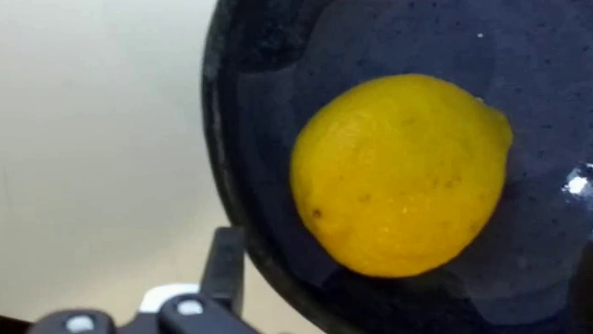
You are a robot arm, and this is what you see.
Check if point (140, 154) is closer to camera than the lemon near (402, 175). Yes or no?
No
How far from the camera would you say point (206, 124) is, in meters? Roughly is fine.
0.20
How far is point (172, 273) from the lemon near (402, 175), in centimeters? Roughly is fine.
12
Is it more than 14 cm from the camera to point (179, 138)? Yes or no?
Yes
